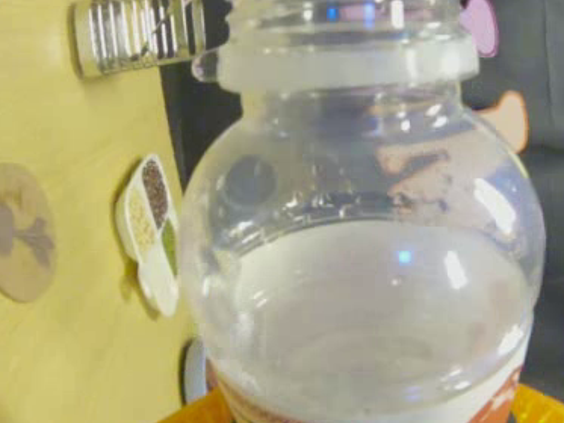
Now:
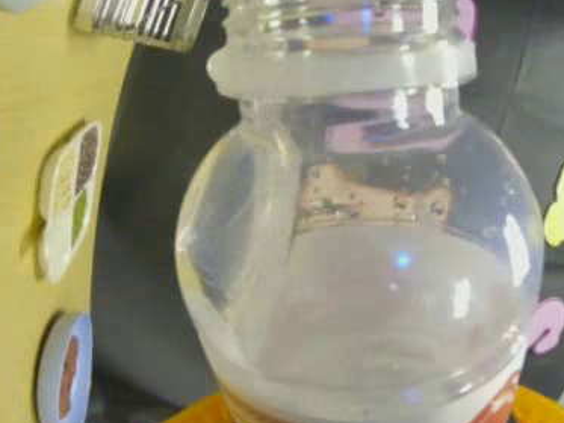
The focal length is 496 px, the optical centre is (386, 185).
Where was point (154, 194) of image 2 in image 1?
hidden
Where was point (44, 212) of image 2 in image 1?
[132, 254]
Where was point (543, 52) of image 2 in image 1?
out of view
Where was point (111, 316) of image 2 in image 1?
hidden
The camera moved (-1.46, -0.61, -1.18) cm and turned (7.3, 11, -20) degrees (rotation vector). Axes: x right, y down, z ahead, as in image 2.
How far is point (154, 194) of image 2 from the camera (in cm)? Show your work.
Same point in image 1: hidden, so can't triangulate
Depth ≈ 75.4 cm
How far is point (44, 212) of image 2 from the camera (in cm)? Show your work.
Same point in image 1: (132, 254)
Lens distortion: too large to triangulate
Depth ≈ 31.8 cm
